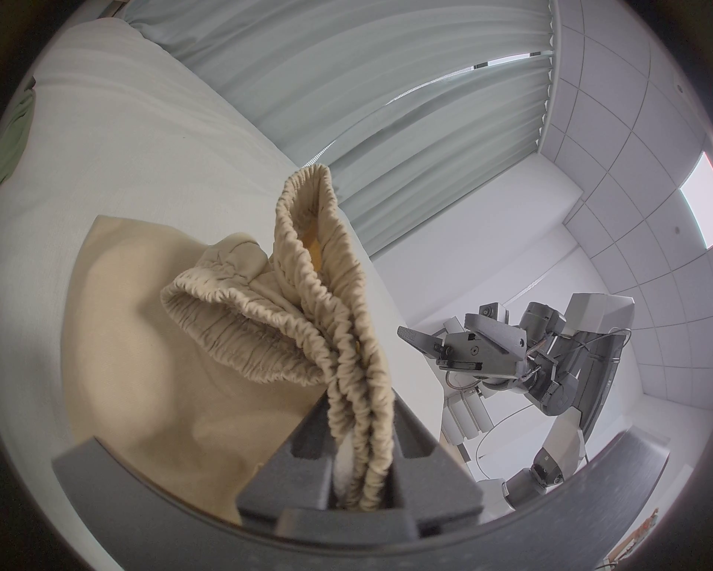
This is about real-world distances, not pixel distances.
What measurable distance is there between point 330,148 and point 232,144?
82.0 cm

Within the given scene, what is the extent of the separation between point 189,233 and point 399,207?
5.786 ft

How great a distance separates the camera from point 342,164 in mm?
1155

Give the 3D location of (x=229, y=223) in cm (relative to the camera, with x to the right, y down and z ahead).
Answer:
(-18.6, -9.1, 24.5)

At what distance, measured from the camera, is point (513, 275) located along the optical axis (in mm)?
2064

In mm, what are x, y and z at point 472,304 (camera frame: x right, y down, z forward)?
(1451, 228, 2175)

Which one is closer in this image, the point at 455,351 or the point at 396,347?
the point at 455,351

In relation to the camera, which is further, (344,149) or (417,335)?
(344,149)

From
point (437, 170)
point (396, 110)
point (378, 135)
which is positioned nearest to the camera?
point (396, 110)

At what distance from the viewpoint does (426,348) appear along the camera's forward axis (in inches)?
9.04

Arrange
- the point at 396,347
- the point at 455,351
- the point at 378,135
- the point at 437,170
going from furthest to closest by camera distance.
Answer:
the point at 437,170 > the point at 378,135 > the point at 396,347 > the point at 455,351

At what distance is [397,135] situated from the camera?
104.6 centimetres

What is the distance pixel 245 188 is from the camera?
0.335 metres

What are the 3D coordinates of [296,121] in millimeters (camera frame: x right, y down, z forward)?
(-318, -882, 816)

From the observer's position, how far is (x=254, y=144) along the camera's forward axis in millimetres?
547

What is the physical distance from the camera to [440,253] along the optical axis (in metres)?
1.941

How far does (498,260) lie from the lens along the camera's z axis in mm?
1737

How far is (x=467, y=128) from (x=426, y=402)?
1846 mm

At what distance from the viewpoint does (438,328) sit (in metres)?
2.260

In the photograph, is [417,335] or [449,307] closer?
[417,335]

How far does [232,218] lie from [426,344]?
33.3cm

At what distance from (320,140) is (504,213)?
6.520 feet

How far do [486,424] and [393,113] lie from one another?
2986mm
